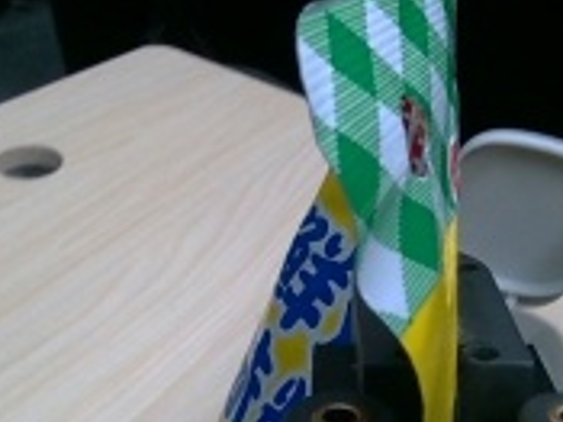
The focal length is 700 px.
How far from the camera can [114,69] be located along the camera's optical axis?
27.98 inches

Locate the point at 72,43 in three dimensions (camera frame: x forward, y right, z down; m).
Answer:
(1.711, -0.483, -0.388)

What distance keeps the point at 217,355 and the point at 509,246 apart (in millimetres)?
186

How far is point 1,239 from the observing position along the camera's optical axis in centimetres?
48.3

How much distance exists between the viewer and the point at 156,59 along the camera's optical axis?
73.9 cm

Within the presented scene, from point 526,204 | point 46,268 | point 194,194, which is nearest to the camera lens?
point 526,204

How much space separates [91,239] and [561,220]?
31.5 centimetres

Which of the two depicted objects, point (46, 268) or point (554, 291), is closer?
point (554, 291)

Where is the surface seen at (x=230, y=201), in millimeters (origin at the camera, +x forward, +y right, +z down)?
(543, -38, -7)

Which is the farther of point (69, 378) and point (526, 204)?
point (69, 378)

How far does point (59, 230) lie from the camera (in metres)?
0.495

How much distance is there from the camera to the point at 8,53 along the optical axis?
231.3 cm

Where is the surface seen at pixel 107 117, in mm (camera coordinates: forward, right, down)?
(629, -149, -80)

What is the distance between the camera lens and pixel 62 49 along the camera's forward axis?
172.1cm

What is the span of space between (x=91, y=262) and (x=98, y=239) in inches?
0.94

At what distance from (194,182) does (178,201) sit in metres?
0.030

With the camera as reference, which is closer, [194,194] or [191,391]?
[191,391]

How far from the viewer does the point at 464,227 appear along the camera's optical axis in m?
0.320

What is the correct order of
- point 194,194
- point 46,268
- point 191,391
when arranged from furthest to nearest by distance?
point 194,194
point 46,268
point 191,391

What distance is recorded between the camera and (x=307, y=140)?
634 millimetres

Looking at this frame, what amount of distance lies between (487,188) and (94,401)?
0.233 m

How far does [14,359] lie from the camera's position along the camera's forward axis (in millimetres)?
398

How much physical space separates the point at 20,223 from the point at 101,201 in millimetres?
58
